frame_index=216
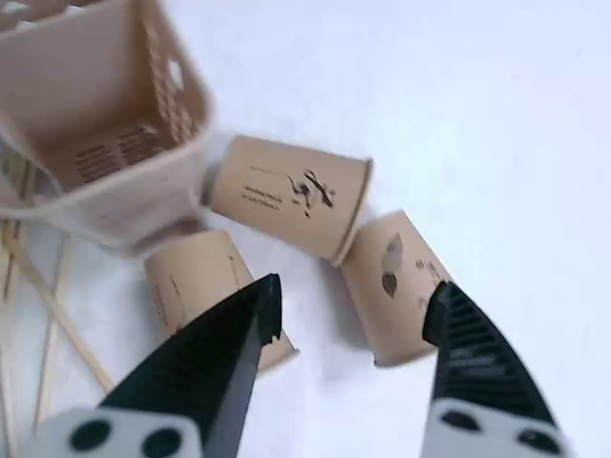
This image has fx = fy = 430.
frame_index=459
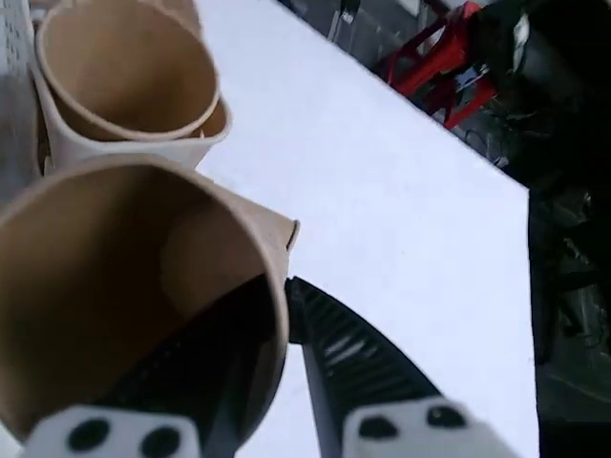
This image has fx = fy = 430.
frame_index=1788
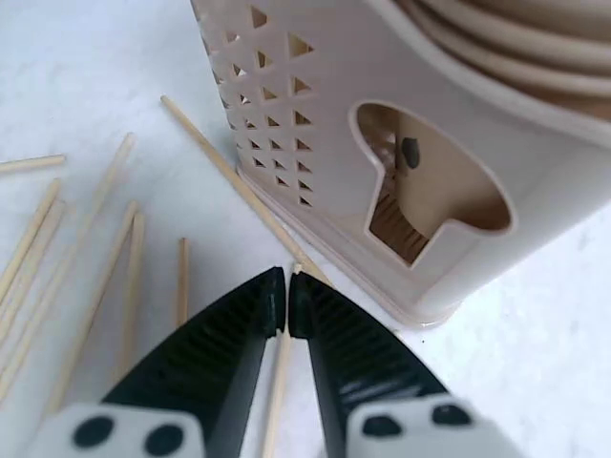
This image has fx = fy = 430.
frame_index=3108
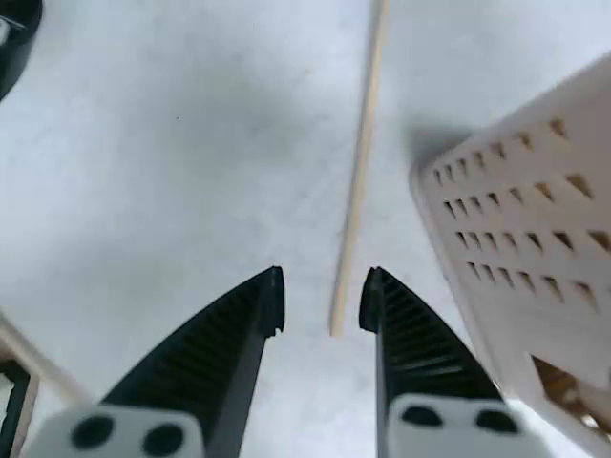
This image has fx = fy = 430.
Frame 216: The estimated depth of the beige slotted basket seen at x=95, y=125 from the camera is 27 cm.
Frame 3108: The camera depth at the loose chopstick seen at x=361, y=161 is 23 cm.
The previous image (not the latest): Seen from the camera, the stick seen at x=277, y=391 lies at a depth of 20 cm.
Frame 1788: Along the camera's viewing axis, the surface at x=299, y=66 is 12 cm out.
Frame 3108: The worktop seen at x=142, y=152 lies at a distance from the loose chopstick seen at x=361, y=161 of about 12 cm.
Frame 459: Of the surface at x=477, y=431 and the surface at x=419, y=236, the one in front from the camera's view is the surface at x=477, y=431.
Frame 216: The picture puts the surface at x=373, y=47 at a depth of 33 cm.
